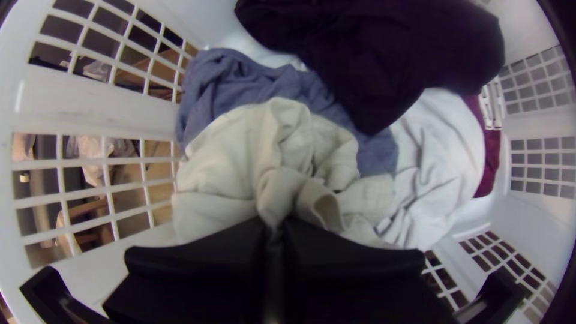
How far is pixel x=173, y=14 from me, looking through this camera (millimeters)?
141mm.
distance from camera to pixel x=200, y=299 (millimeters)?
35mm.
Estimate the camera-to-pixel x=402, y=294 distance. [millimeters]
34mm.
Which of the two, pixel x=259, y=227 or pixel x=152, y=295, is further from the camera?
Pixel x=259, y=227.
